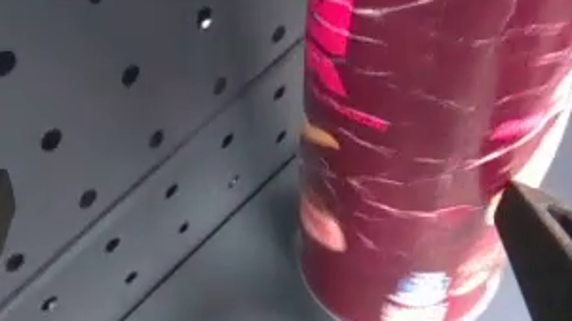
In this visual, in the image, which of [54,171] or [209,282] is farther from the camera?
[209,282]

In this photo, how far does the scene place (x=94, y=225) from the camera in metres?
0.164

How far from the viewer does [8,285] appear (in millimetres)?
149

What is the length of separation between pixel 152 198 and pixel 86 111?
4.5 centimetres

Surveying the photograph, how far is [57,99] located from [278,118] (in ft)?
0.309

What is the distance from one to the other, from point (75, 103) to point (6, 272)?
0.047 meters

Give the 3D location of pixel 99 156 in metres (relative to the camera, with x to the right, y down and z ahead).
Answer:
(-0.047, -0.001, 0.153)

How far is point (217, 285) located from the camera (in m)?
0.209

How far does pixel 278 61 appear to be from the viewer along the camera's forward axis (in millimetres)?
196

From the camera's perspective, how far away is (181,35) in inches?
6.05

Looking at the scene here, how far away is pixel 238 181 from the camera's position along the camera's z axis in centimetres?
21.4

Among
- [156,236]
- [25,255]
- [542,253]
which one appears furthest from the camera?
[156,236]

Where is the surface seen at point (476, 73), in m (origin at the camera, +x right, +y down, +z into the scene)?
(0.032, -0.015, 0.113)

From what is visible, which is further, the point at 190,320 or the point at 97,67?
the point at 190,320

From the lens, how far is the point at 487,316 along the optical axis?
208mm

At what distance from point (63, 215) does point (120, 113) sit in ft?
0.099

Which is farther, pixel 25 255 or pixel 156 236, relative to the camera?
pixel 156 236

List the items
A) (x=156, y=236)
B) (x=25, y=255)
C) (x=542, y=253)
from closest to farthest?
(x=542, y=253), (x=25, y=255), (x=156, y=236)

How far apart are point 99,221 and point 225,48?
0.190ft

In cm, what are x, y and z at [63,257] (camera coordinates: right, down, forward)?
(-6.0, 2.6, 16.0)

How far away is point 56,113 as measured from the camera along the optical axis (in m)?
0.134

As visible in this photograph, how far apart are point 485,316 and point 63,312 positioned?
0.135 metres

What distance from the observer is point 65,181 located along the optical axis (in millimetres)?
147
